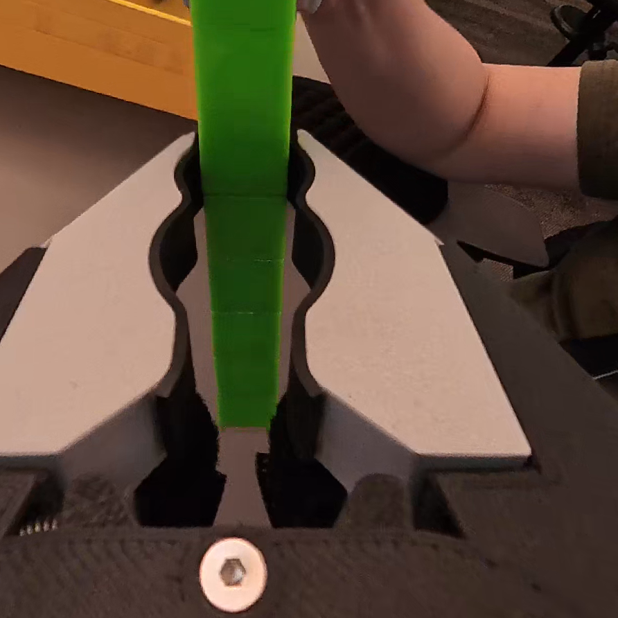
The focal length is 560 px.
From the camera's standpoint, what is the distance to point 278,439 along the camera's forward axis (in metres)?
0.345

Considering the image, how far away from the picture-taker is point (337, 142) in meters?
0.450

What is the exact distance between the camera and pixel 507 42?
201.2cm

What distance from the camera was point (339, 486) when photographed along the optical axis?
0.340 m

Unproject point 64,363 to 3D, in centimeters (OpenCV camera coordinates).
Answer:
(-3.3, 0.7, 7.5)

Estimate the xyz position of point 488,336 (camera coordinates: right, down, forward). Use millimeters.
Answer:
(24, 3, 84)

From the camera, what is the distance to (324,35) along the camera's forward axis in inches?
13.48

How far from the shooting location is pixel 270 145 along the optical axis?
11.4 cm

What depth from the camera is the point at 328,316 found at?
0.084 m

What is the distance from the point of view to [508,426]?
0.074 m

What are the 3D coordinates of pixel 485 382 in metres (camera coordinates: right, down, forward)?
(0.022, 0.008, 0.078)

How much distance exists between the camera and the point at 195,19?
9.2 centimetres
